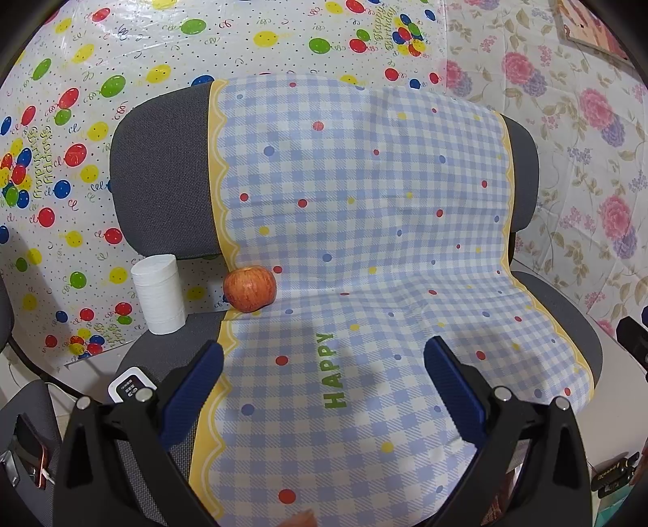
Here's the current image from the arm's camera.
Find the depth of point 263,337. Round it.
33 cm
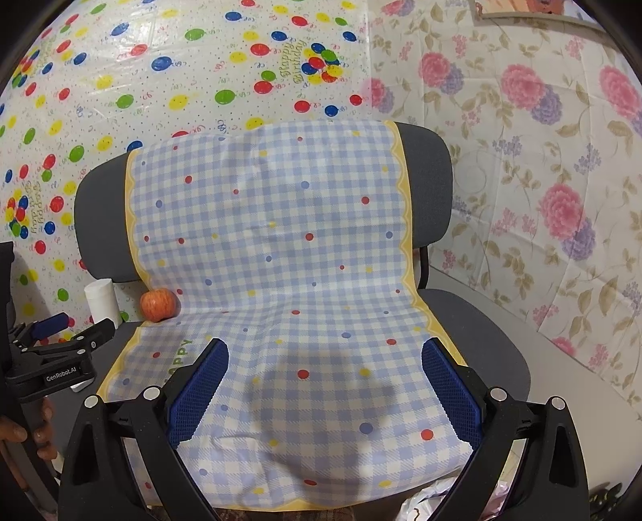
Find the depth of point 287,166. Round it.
42 cm
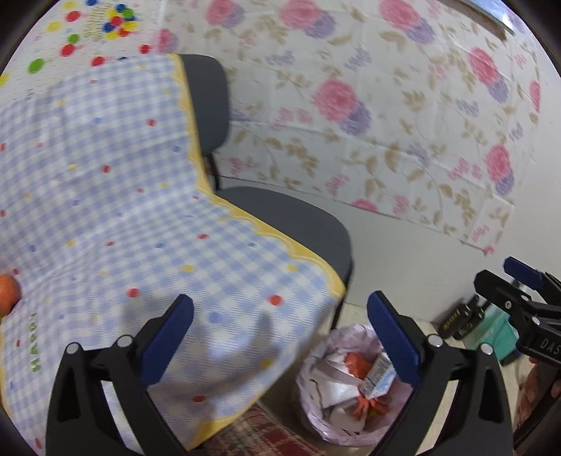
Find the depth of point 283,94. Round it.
47 cm
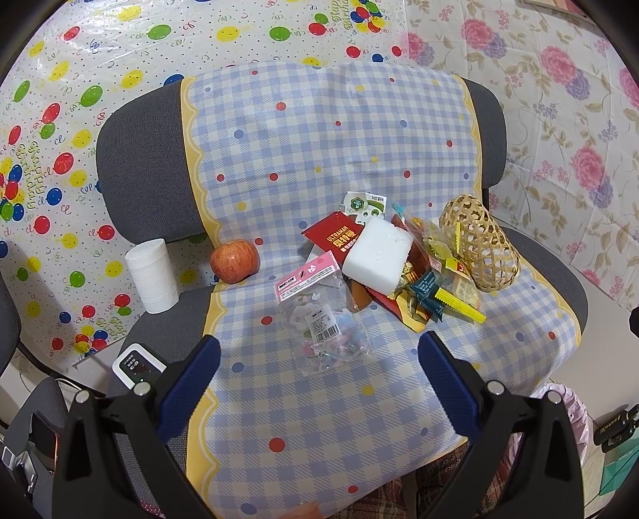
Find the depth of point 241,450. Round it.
18 cm
